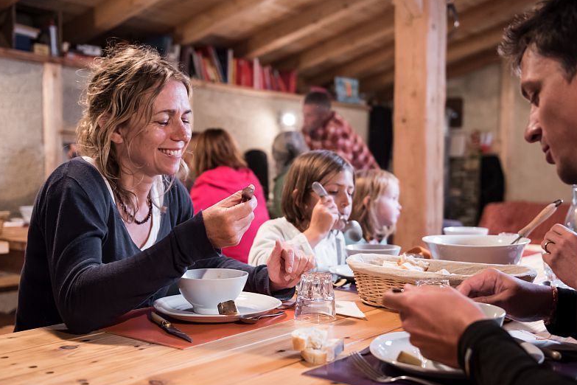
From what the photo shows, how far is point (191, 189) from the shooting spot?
144 inches

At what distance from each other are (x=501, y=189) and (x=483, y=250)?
304 inches

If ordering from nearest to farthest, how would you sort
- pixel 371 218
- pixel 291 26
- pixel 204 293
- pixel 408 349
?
pixel 408 349 < pixel 204 293 < pixel 371 218 < pixel 291 26

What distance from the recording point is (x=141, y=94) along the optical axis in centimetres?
170

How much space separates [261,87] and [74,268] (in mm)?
5924

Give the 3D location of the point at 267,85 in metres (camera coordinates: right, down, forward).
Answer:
(-0.25, -1.23, 7.24)

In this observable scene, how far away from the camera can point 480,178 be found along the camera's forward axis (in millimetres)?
9141

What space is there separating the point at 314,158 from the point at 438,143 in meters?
2.01

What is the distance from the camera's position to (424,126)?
4.17 meters

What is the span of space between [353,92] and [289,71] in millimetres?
1113

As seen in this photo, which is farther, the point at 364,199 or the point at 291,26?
the point at 291,26

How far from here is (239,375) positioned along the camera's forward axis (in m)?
1.00

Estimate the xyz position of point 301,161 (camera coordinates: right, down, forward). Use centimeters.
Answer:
(5, -12, 253)

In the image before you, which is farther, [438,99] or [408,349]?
[438,99]

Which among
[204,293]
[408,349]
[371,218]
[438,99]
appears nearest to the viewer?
[408,349]

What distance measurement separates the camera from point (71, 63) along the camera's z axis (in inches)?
210

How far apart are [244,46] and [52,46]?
231 cm

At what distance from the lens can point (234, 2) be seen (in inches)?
225

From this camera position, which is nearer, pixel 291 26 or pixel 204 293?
pixel 204 293

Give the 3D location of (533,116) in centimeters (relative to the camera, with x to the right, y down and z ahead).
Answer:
(50, -15, 127)

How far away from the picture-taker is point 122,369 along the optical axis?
105cm

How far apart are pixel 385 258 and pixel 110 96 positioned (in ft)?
2.86

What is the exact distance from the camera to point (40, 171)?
5.23 metres
